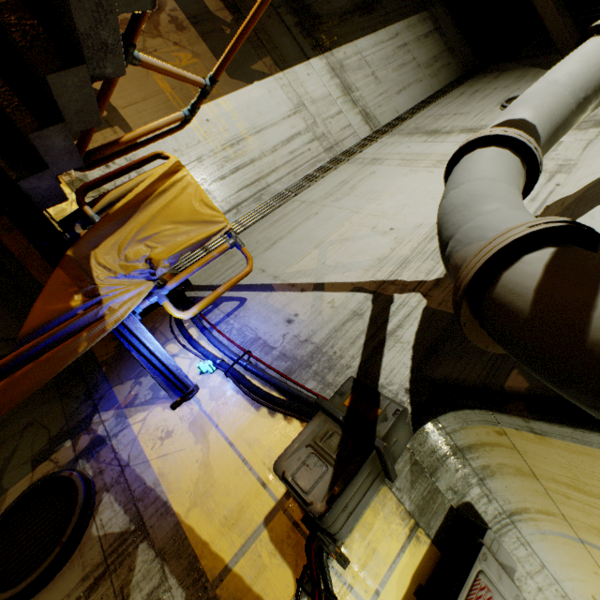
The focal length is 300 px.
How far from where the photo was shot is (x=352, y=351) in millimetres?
2705

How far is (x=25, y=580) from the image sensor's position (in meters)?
1.95

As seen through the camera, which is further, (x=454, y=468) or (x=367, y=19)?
(x=367, y=19)

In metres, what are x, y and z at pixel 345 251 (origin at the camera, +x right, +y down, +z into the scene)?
(0.59, -0.63, 3.89)

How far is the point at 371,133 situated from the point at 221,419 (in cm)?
693

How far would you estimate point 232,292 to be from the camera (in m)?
3.91

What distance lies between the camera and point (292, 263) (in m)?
4.01

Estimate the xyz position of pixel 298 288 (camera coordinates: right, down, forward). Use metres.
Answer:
(-0.02, -0.14, 3.59)

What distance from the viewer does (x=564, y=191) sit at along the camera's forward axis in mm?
3473

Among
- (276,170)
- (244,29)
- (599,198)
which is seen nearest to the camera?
(244,29)

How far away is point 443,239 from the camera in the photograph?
1.79 meters

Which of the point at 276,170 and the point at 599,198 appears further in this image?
the point at 276,170

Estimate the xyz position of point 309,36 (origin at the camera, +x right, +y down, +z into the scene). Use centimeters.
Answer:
(22, -591, 671)

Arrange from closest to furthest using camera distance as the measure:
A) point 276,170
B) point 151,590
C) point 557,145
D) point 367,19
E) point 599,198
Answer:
point 151,590
point 599,198
point 557,145
point 276,170
point 367,19

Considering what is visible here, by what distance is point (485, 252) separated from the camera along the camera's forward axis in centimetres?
128

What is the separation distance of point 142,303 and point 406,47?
954 cm

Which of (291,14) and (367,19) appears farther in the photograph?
(367,19)

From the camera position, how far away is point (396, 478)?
1.91m

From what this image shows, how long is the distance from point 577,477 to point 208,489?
2274mm

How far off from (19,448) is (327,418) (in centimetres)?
314

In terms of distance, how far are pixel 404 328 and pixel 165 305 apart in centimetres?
232

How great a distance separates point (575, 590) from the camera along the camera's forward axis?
2277mm

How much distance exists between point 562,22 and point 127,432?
1048cm
